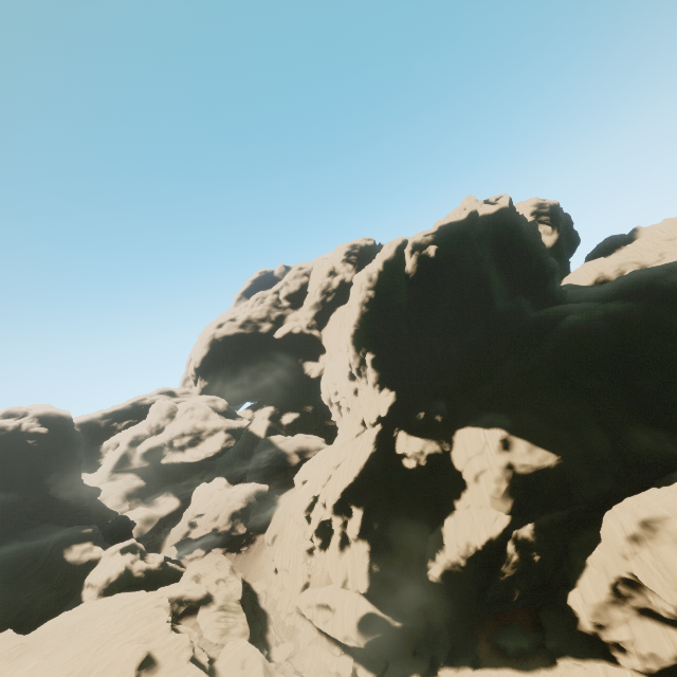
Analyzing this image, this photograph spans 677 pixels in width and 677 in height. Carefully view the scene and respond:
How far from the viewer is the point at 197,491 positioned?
236 ft

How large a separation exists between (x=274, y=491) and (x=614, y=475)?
2608 inches

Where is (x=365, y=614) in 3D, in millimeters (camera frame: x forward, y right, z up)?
(35281, 2811, -28721)

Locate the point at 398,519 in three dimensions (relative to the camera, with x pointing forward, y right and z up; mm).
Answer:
(37281, 6582, -19980)

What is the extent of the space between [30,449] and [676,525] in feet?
284

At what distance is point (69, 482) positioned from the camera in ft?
209

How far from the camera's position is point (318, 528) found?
45.4 metres

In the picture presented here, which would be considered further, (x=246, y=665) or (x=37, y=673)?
(x=246, y=665)

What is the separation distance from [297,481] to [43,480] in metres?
43.9

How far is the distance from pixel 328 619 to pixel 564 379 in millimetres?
38794

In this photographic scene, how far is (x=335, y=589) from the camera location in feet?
128

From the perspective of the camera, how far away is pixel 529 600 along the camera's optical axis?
3231 centimetres

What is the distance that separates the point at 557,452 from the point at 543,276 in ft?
90.8

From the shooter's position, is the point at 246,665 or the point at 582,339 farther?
the point at 582,339

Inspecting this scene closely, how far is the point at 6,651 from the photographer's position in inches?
1256

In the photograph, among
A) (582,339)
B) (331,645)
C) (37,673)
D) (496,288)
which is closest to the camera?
(37,673)

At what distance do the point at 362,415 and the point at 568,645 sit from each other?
28.9 m

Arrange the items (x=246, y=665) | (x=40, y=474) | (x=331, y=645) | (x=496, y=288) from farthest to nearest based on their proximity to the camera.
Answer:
(x=40, y=474) > (x=496, y=288) > (x=331, y=645) > (x=246, y=665)

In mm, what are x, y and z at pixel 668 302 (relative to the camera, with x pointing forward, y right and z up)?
(38781, 37751, 4181)

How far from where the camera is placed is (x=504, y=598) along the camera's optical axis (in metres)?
30.8

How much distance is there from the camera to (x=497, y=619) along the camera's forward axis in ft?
111

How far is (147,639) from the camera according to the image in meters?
31.3

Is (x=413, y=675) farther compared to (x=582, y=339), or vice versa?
(x=582, y=339)
